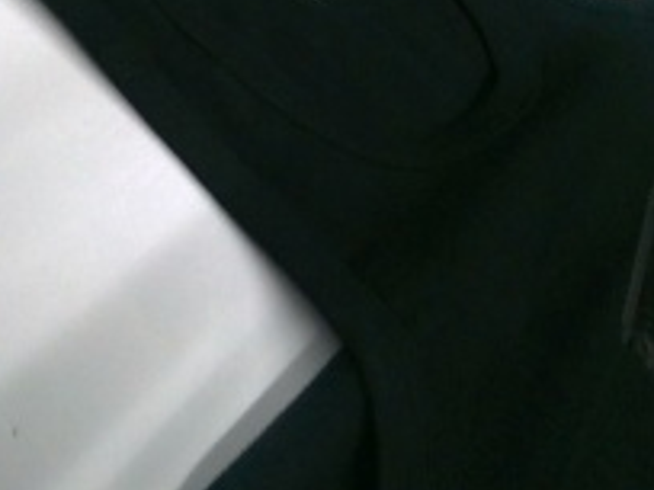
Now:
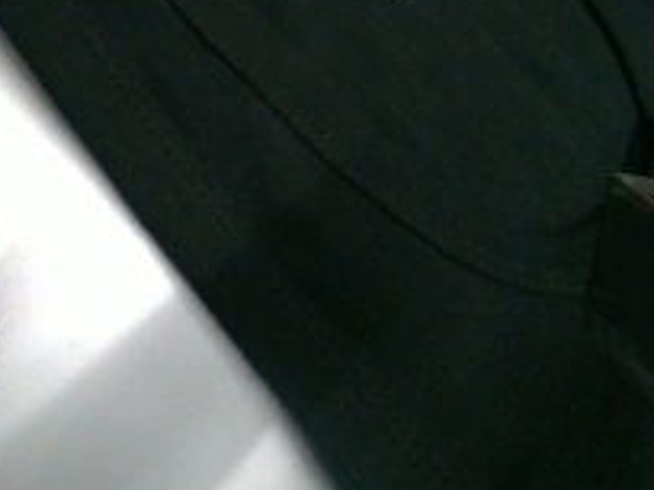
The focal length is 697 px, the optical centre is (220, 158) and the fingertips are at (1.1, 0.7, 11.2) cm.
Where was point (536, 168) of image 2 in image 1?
[407, 102]
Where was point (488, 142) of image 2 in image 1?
[374, 88]
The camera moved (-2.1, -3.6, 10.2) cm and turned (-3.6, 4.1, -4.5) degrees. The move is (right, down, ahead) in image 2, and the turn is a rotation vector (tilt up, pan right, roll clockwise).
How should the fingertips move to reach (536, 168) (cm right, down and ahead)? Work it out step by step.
Same point in image 1: (407, 102)
Lens distortion: small
Without the rotation = (407, 102) rotated by (3.6, -4.1, 4.5) degrees = (361, 72)
Disparity in x = 361 - 536 = -175 px
Pixels from centre = 361 - 220 = 141 px
Depth = (focal length * move right - pixels from centre * move ahead) / disparity = (697 * (-2.1) - 141 * 10.2) / (-175) = (-1463.7 - 1438.2) / (-175) = -2901.9 / (-175) = 16.6 cm
Right of the camera = (x - centre x) * depth / focal length = (536 - 220) * 16.6 / 697 = 7.5 cm
Down from the camera = (y - centre y) * depth / focal length = (168 - 158) * 16.6 / 697 = 0.2 cm
From the fingertips = (right, down, depth) - fingertips = (7.5, 0.2, 16.6) - (1.1, 0.7, 11.2) = (6.4, -0.5, 5.4) cm
Between the fingers? no
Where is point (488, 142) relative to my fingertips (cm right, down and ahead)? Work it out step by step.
Same point in image 1: (374, 88)
Lens distortion: small
Without the rotation = (374, 88) rotated by (3.6, -4.1, 4.5) degrees = (330, 55)
Disparity in x = 330 - 488 = -158 px
Pixels from centre = 330 - 220 = 110 px
Depth = (focal length * move right - pixels from centre * move ahead) / disparity = (697 * (-2.1) - 110 * 10.2) / (-158) = (-1463.7 - 1122) / (-158) = -2585.7 / (-158) = 16.4 cm
Right of the camera = (x - centre x) * depth / focal length = (488 - 220) * 16.4 / 697 = 6.3 cm
Down from the camera = (y - centre y) * depth / focal length = (142 - 158) * 16.4 / 697 = -0.4 cm
From the fingertips = (right, down, depth) - fingertips = (6.3, -0.4, 16.4) - (1.1, 0.7, 11.2) = (5.2, -1.1, 5.2) cm
Between the fingers? no
